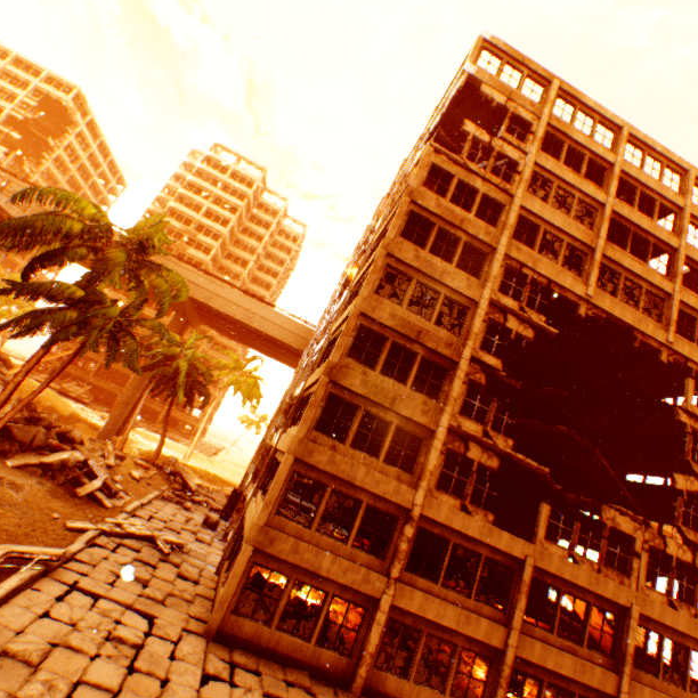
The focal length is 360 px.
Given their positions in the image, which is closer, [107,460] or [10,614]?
[10,614]

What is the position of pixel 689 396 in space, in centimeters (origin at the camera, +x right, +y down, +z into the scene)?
(1667, 231, 1821)

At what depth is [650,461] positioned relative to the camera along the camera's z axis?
25.6 meters

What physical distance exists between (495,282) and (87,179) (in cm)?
8653

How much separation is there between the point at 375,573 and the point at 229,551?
23.0 feet

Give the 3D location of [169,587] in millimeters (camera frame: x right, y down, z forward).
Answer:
(-6236, 8273, 12671)

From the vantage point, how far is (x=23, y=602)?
887 centimetres

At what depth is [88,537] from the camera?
13.4 metres

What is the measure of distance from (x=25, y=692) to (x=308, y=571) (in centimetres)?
721

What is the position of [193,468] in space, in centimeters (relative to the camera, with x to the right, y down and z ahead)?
(-1797, 1372, 4196)

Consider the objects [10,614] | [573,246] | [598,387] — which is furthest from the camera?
[598,387]

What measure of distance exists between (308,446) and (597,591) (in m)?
12.8

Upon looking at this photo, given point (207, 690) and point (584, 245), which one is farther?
point (584, 245)

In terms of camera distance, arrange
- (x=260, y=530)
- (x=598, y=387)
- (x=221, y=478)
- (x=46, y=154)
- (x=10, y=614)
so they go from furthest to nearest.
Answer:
(x=46, y=154) > (x=221, y=478) > (x=598, y=387) > (x=260, y=530) > (x=10, y=614)

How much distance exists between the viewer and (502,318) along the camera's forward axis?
1635cm

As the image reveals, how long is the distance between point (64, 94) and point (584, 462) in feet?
271

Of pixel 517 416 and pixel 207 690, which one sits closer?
pixel 207 690

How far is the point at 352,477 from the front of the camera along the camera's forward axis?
514 inches

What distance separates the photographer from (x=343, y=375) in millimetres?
13766

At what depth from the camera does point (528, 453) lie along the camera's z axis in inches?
975

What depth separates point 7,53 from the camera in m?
55.4

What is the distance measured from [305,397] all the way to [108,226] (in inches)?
441

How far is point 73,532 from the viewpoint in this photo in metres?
13.7
